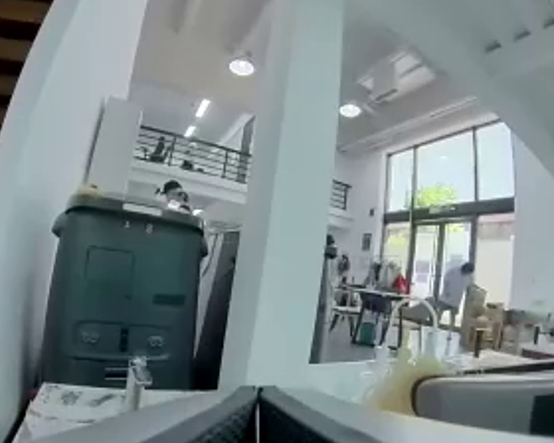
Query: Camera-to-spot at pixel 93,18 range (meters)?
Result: 1.080 m
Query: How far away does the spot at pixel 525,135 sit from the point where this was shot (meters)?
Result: 2.374 m
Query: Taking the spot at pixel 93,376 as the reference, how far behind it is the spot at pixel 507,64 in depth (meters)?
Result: 0.927 m
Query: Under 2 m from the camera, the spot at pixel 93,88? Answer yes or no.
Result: Yes
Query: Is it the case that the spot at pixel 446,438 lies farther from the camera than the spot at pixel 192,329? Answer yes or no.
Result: No
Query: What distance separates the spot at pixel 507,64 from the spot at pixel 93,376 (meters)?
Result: 2.962 m
